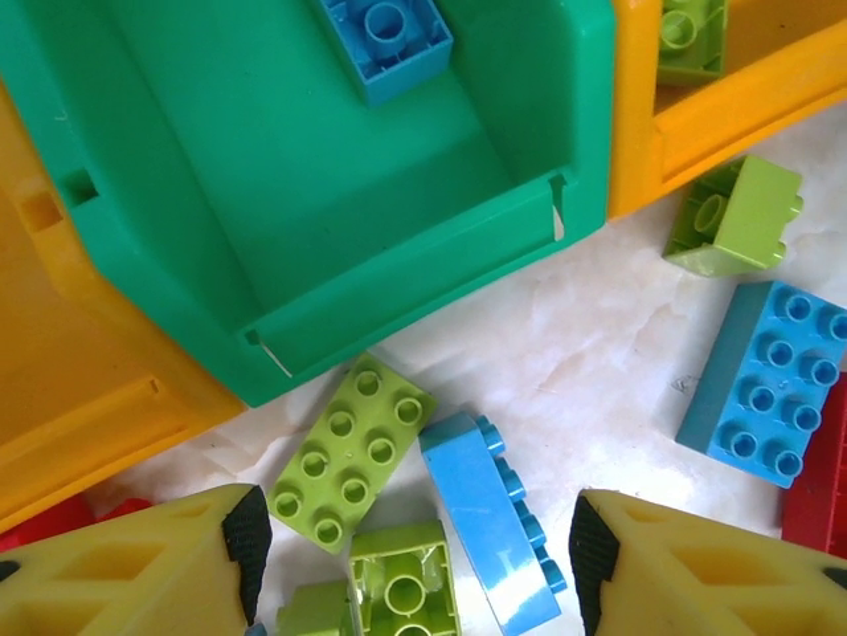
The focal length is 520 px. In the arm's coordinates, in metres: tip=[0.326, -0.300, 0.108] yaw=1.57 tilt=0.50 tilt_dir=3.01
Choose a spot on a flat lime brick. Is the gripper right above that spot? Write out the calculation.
Flat lime brick: pixel (347, 451)
Where the gripper would land: (400, 433)
Offset right in the picture ~ -0.018 m
Offset up in the picture ~ -0.006 m
Picture right, in the arm's axes = (cos(yaw), sin(yaw)) = (cos(1.57), sin(1.57)) = (0.001, 1.000)
Picture up, in the arm's axes = (-sin(yaw), cos(yaw)) = (-1.000, 0.001)
Move = offset right * picture right + offset up * picture up = -0.018 * (0.001, 1.000) + (-0.006) * (-1.000, 0.001) = (0.006, -0.018) m
Target = tip + move = (0.326, -0.300) + (0.006, -0.018) = (0.332, -0.318) m
Distance to move = sqrt(0.006**2 + (-0.018)**2) = 0.019 m
Lined up (within 0.02 m)? 0.019 < 0.02, so yes
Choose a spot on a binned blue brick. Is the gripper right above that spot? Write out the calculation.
Binned blue brick: pixel (387, 33)
Where the gripper would land: (400, 433)
Offset right in the picture ~ -0.005 m
Offset up in the picture ~ 0.132 m
Picture right, in the arm's axes = (cos(yaw), sin(yaw)) = (cos(1.57), sin(1.57)) = (0.001, 1.000)
Picture up, in the arm's axes = (-sin(yaw), cos(yaw)) = (-1.000, 0.001)
Move = offset right * picture right + offset up * picture up = -0.005 * (0.001, 1.000) + 0.132 * (-1.000, 0.001) = (-0.132, -0.005) m
Target = tip + move = (0.326, -0.300) + (-0.132, -0.005) = (0.194, -0.305) m
Distance to move = sqrt((-0.132)**2 + (-0.005)**2) = 0.132 m
Lined up (within 0.02 m)? 0.132 >= 0.02, so no
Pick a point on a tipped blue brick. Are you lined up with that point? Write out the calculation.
Tipped blue brick: pixel (490, 530)
Where the gripper would land: (400, 433)
Offset right in the picture ~ 0.027 m
Offset up in the picture ~ -0.027 m
Picture right, in the arm's axes = (cos(yaw), sin(yaw)) = (cos(1.57), sin(1.57)) = (0.001, 1.000)
Picture up, in the arm's axes = (-sin(yaw), cos(yaw)) = (-1.000, 0.001)
Move = offset right * picture right + offset up * picture up = 0.027 * (0.001, 1.000) + (-0.027) * (-1.000, 0.001) = (0.027, 0.027) m
Target = tip + move = (0.326, -0.300) + (0.027, 0.027) = (0.353, -0.273) m
Distance to move = sqrt(0.027**2 + 0.027**2) = 0.038 m
Lined up (within 0.02 m)? 0.038 >= 0.02, so no
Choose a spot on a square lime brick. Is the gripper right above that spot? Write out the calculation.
Square lime brick: pixel (735, 219)
Where the gripper would land: (400, 433)
Offset right in the picture ~ 0.102 m
Offset up in the picture ~ 0.069 m
Picture right, in the arm's axes = (cos(yaw), sin(yaw)) = (cos(1.57), sin(1.57)) = (0.001, 1.000)
Picture up, in the arm's axes = (-sin(yaw), cos(yaw)) = (-1.000, 0.001)
Move = offset right * picture right + offset up * picture up = 0.102 * (0.001, 1.000) + 0.069 * (-1.000, 0.001) = (-0.069, 0.102) m
Target = tip + move = (0.326, -0.300) + (-0.069, 0.102) = (0.257, -0.198) m
Distance to move = sqrt((-0.069)**2 + 0.102**2) = 0.123 m
Lined up (within 0.02 m)? 0.123 >= 0.02, so no
